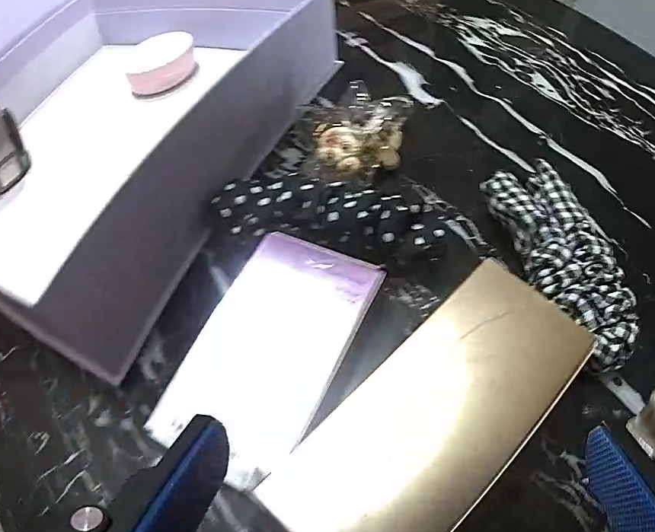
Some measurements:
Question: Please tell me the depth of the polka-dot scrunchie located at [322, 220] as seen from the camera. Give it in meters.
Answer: Approx. 0.18 m

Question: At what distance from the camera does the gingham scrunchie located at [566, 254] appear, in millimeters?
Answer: Approx. 151 mm

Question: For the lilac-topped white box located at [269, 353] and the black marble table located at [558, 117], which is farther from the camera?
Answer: The black marble table

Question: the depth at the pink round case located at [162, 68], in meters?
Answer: Approx. 0.26 m

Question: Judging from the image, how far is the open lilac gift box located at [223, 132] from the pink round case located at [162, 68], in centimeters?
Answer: Approx. 11 cm

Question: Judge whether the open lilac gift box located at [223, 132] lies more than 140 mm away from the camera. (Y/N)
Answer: Y

